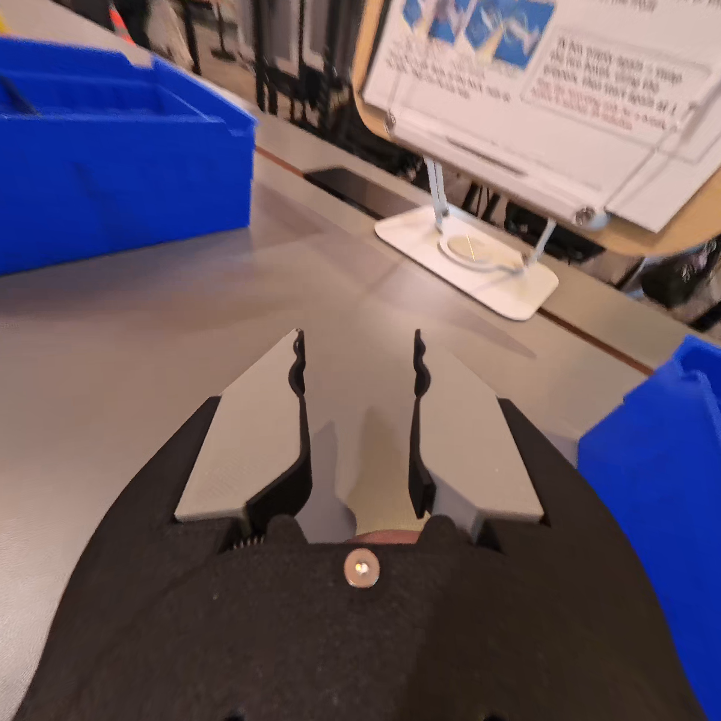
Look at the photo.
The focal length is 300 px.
the spot at <307, 190> distance from the spot at <291, 261> (centimetres)	19
the spot at <533, 134> distance from the spot at <572, 145> (centimetres)	3
the spot at <158, 104> distance from the spot at <345, 43> (centimetres)	53
front-most of the spot at <345, 43>, the spot at <158, 104>	spot at <158, 104>
sensor-to-spot at <291, 261> distance (centimetres)	32
depth reading for the spot at <572, 145> (centimetres)	23
the spot at <180, 109> z-depth (centimetres)	35
